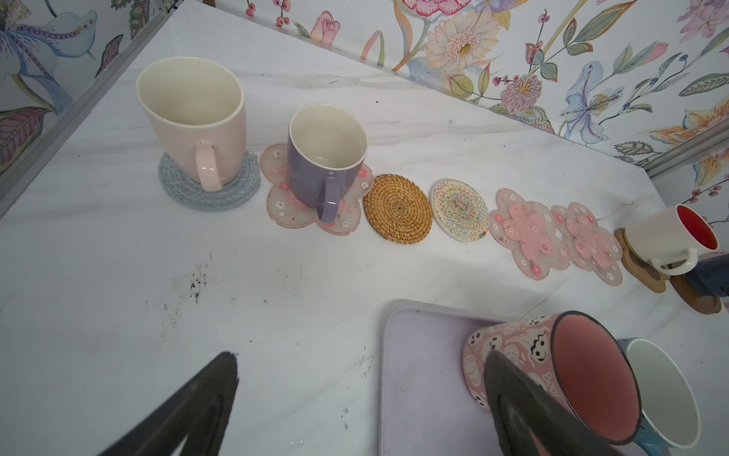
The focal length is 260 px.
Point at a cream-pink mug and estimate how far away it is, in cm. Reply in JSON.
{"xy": [191, 97], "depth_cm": 25.6}
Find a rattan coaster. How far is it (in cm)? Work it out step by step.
Position in the image: (398, 212)
Edge pixels: (369, 193), (430, 228)
Apparent size = √((430 - 369)² + (228 - 193)²) = 70 px
Physical size ≈ 9.9 cm
Depth = focal length × physical size / apparent size = 260 × 9.9 / 70 = 36.8 cm
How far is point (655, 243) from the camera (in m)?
0.451
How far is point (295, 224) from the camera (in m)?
0.312
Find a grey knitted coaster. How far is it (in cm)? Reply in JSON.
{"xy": [183, 189], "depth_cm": 28.7}
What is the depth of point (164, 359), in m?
0.222
